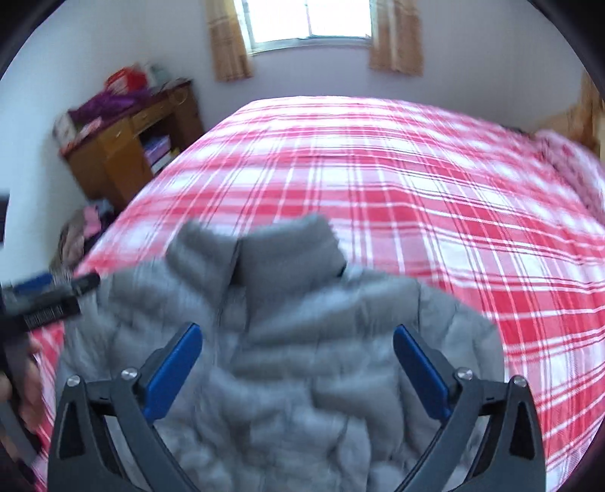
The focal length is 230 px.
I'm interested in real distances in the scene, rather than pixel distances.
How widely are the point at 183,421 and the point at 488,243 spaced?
41.5cm

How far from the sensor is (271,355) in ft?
0.618

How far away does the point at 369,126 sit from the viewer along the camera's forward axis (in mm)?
532

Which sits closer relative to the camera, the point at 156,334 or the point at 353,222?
the point at 156,334

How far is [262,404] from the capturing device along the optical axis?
0.151 m

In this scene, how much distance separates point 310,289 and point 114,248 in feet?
1.203

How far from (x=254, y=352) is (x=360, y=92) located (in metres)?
1.840

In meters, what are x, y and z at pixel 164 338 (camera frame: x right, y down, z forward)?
(-0.120, 0.074, 0.186)

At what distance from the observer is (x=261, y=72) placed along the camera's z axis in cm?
136.0

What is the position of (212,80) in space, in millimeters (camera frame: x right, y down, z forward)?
(-678, -1488, 1431)

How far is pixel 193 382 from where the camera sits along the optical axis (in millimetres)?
165

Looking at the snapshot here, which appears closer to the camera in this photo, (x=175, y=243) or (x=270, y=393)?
(x=270, y=393)

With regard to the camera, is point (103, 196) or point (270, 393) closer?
point (270, 393)

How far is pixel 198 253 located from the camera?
0.798ft

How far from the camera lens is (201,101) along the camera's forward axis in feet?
5.238

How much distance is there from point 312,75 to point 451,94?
107.4cm

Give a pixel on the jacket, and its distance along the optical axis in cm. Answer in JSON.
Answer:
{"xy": [287, 340], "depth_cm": 19.3}

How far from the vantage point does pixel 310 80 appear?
1366 mm
